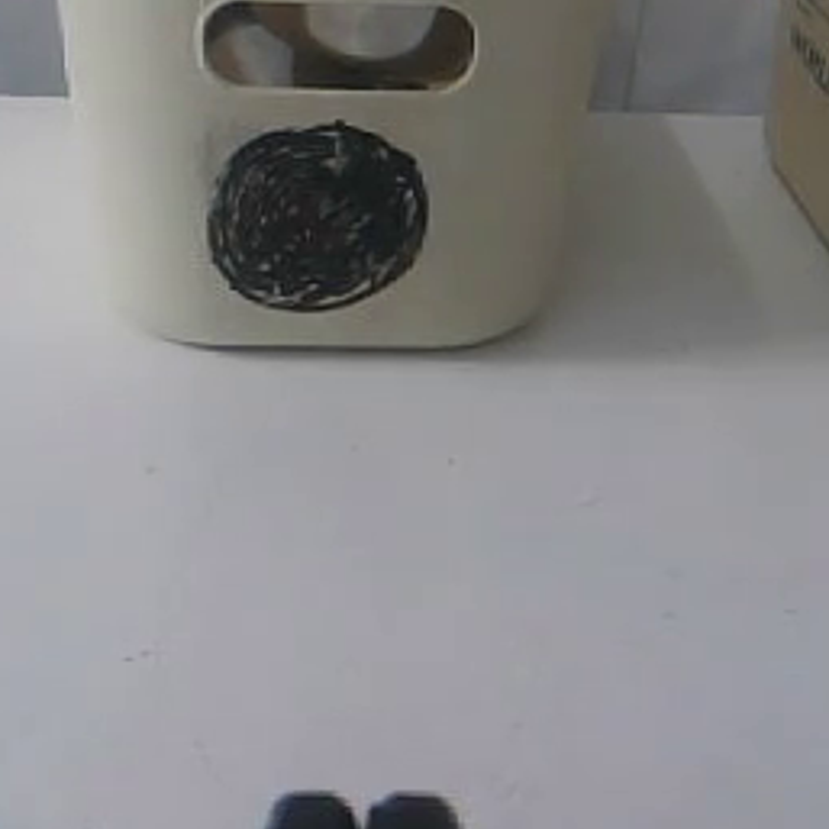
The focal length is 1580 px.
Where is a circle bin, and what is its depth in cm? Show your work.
Position in the image: (275, 217)
Edges: (69, 66), (595, 66)
Size in pixels = 595 − 69 = 526 px
Physical size ≈ 15.5 cm
Depth = focal length × physical size ÷ size in pixels = 1580 × 15.5 ÷ 526 = 46.6 cm
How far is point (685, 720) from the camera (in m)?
0.379
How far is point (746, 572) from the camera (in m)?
0.429
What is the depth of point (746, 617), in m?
0.414
